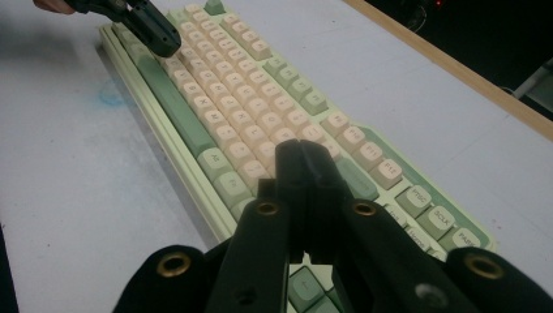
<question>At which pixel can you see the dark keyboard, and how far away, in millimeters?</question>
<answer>I can't see the dark keyboard here.</answer>
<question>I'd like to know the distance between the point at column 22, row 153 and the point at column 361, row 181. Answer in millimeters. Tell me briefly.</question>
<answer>Straight line: 244 mm.</answer>
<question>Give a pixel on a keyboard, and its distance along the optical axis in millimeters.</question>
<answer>column 248, row 84, 254 mm</answer>
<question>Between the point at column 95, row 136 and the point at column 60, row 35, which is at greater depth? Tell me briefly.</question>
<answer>The point at column 60, row 35 is more distant.</answer>
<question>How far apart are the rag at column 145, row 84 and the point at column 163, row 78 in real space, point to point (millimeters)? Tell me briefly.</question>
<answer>I'd need a view that shows the rag, and this one doesn't.</answer>
